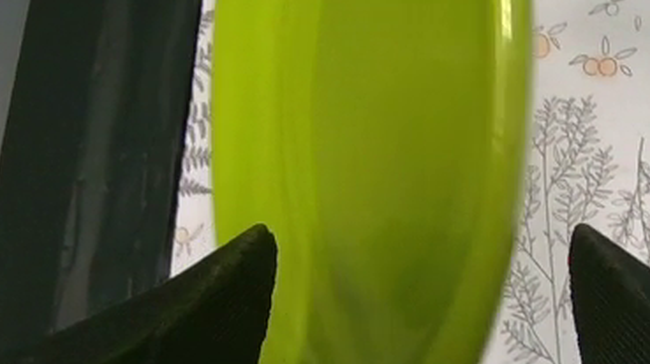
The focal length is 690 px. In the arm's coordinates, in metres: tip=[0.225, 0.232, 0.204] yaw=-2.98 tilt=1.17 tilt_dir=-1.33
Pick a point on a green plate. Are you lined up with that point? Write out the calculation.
Green plate: at (369, 108)
Spot straight below the gripper: (420, 240)
Gap right in the image ≈ -0.007 m
Gap up in the image ≈ 0.024 m
Image right, in the arm's axes = (cos(yaw), sin(yaw)) = (cos(-2.98), sin(-2.98)) = (-0.987, -0.161)
Image up, in the arm's axes = (-sin(yaw), cos(yaw)) = (0.161, -0.987)
Move = gap right × image right + gap up × image up = -0.007 × (-0.987, -0.161) + 0.024 × (0.161, -0.987) = (0.011, -0.023) m
Target = tip + move = (0.225, 0.232) + (0.011, -0.023) = (0.236, 0.209) m
Length of the move = √(0.011² + (-0.023)²) = 0.025 m
Lined up (within 0.02 m)? 0.025 ≥ 0.02, so no
